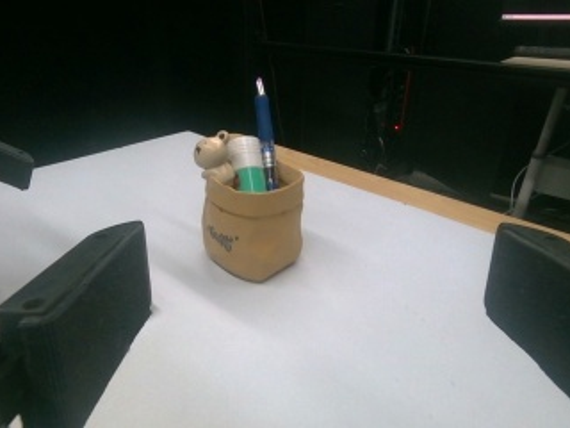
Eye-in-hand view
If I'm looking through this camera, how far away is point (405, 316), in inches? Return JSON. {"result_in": 10.8}
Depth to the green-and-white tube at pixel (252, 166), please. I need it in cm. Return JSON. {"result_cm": 30.0}
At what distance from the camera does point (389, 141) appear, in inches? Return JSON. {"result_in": 80.8}
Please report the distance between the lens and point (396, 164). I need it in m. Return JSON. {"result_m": 2.147}
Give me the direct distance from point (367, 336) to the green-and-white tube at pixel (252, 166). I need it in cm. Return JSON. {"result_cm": 14.8}
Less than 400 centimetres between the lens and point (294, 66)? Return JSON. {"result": true}
